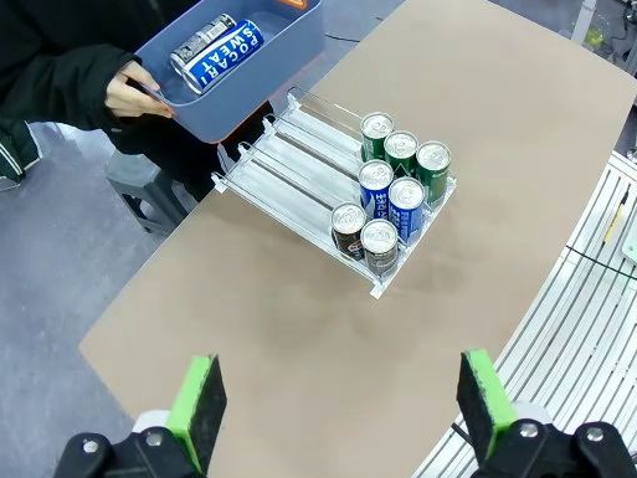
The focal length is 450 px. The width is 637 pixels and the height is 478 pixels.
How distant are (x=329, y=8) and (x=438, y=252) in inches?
81.24

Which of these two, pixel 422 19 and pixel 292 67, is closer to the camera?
pixel 292 67

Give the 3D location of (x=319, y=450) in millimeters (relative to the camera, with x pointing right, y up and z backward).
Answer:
(-1, -325, -636)

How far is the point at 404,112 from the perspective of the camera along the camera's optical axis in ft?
2.768

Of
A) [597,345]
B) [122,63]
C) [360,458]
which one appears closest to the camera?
[122,63]

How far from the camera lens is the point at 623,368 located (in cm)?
70.5

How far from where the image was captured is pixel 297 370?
2.264 ft

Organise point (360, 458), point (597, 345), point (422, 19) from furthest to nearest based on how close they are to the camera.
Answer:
point (422, 19) > point (597, 345) > point (360, 458)

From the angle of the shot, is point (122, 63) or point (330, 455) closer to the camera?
point (122, 63)

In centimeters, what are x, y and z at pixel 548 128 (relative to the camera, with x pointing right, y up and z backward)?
(45.3, 21.6, -78.3)

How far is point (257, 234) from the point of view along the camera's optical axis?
793 millimetres

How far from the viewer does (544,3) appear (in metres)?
2.087

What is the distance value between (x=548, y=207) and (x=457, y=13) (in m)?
0.541

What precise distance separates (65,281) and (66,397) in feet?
1.787

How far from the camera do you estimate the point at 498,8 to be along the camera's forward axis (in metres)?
0.933

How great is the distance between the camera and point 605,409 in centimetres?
68.5

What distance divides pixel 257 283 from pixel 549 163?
22.84 inches

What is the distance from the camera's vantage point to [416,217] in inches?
25.67

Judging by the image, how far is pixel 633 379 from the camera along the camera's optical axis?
69.2 centimetres

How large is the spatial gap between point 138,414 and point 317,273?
403mm

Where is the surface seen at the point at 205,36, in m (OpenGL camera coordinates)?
(-0.182, 0.318, -0.642)

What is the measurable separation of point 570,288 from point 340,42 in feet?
6.084

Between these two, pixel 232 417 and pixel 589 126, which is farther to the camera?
pixel 589 126
